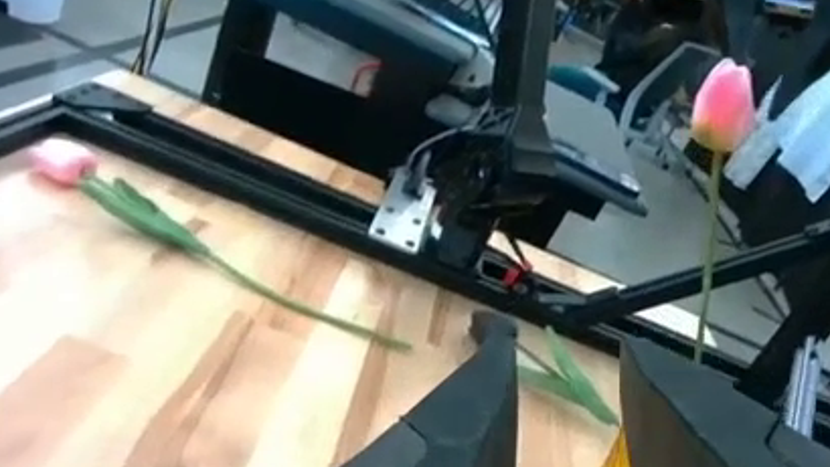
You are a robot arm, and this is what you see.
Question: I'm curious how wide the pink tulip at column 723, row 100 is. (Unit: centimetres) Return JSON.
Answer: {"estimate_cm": 3.4}

